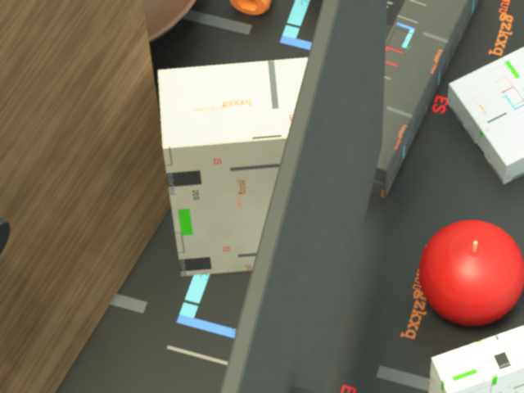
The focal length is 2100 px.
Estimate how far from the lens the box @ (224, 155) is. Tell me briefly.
1.29 m from the camera.

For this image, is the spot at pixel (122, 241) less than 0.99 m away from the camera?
no

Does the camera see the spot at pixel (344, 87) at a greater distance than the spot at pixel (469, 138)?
no

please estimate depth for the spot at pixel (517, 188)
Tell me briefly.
Looks like 1.45 m.

